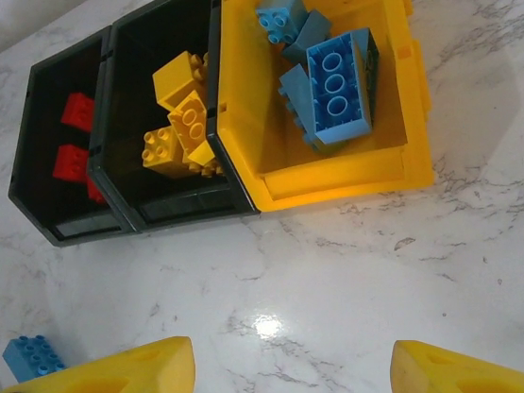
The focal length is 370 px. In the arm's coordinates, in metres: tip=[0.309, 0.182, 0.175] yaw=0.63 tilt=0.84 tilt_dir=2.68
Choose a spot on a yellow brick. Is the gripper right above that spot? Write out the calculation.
Yellow brick: at (182, 76)
Where the gripper would land: (414, 340)
Offset right in the image ≈ -0.148 m
Offset up in the image ≈ 0.199 m
Image right, in the arm's axes = (cos(yaw), sin(yaw)) = (cos(0.63), sin(0.63)) = (0.808, 0.589)
Image up, in the arm's axes = (-sin(yaw), cos(yaw)) = (-0.589, 0.808)
Move = offset right · image right + offset up · image up = -0.148 · (0.808, 0.589) + 0.199 · (-0.589, 0.808) = (-0.237, 0.074) m
Target = tip + move = (0.309, 0.182) + (-0.237, 0.074) = (0.072, 0.256) m
Length of the move = √((-0.237)² + 0.074²) = 0.248 m
Lined up (within 0.02 m)? 0.248 ≥ 0.02, so no
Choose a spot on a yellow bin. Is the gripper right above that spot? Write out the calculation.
Yellow bin: at (283, 174)
Where the gripper would land: (414, 340)
Offset right in the image ≈ -0.065 m
Offset up in the image ≈ 0.104 m
Image right, in the arm's axes = (cos(yaw), sin(yaw)) = (cos(0.63), sin(0.63)) = (0.808, 0.589)
Image up, in the arm's axes = (-sin(yaw), cos(yaw)) = (-0.589, 0.808)
Move = offset right · image right + offset up · image up = -0.065 · (0.808, 0.589) + 0.104 · (-0.589, 0.808) = (-0.114, 0.046) m
Target = tip + move = (0.309, 0.182) + (-0.114, 0.046) = (0.195, 0.228) m
Length of the move = √((-0.114)² + 0.046²) = 0.123 m
Lined up (within 0.02 m)? 0.123 ≥ 0.02, so no
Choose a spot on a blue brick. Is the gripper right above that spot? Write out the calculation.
Blue brick: at (314, 32)
Where the gripper would land: (414, 340)
Offset right in the image ≈ -0.045 m
Offset up in the image ≈ 0.221 m
Image right, in the arm's axes = (cos(yaw), sin(yaw)) = (cos(0.63), sin(0.63)) = (0.808, 0.589)
Image up, in the arm's axes = (-sin(yaw), cos(yaw)) = (-0.589, 0.808)
Move = offset right · image right + offset up · image up = -0.045 · (0.808, 0.589) + 0.221 · (-0.589, 0.808) = (-0.167, 0.152) m
Target = tip + move = (0.309, 0.182) + (-0.167, 0.152) = (0.142, 0.334) m
Length of the move = √((-0.167)² + 0.152²) = 0.226 m
Lined up (within 0.02 m)? 0.226 ≥ 0.02, so no
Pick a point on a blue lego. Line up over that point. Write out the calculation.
Blue lego: at (31, 358)
Where the gripper would land: (414, 340)
Offset right in the image ≈ -0.350 m
Offset up in the image ≈ -0.023 m
Image right, in the arm's axes = (cos(yaw), sin(yaw)) = (cos(0.63), sin(0.63)) = (0.808, 0.589)
Image up, in the arm's axes = (-sin(yaw), cos(yaw)) = (-0.589, 0.808)
Move = offset right · image right + offset up · image up = -0.350 · (0.808, 0.589) + (-0.023) · (-0.589, 0.808) = (-0.269, -0.225) m
Target = tip + move = (0.309, 0.182) + (-0.269, -0.225) = (0.040, -0.043) m
Length of the move = √((-0.269)² + (-0.225)²) = 0.351 m
Already lined up (within 0.02 m)? 0.351 ≥ 0.02, so no
